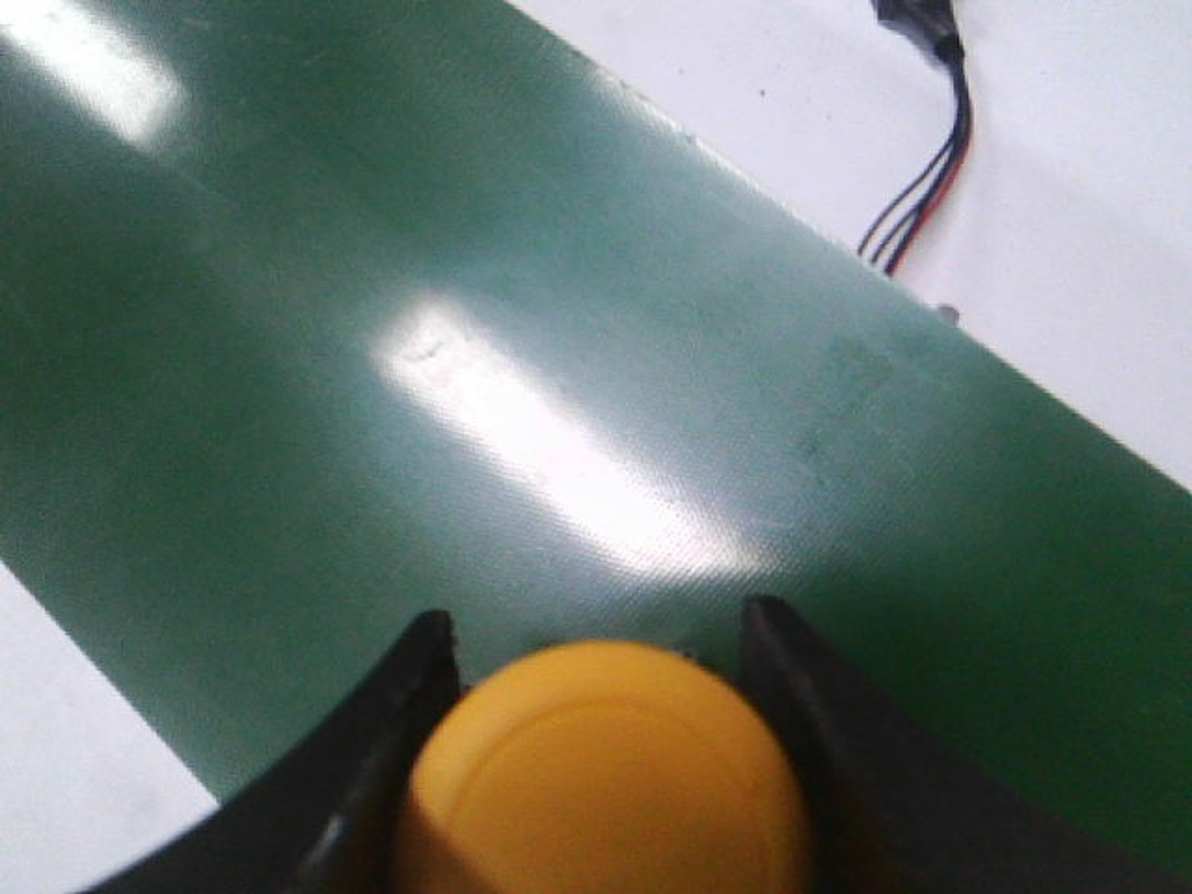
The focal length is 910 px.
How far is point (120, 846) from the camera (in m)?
0.234
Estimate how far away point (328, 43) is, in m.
0.189
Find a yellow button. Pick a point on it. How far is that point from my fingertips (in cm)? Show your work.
Where the fingertips would meet: pixel (613, 677), depth ≈ 11.7 cm
Yellow button: pixel (602, 768), depth ≈ 8.6 cm
Ahead = object depth - fingertip depth = 8.6 - 11.7 = -3.1 cm
Right of the fingertips ≈ -0.2 cm
Down from the fingertips ≈ 0.0 cm
Distance = sqrt(ahead^2 + right^2 + down^2) = sqrt((-3.1)^2 + (-0.2)^2 + 0.0^2) = 3.1 cm
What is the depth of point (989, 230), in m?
0.238
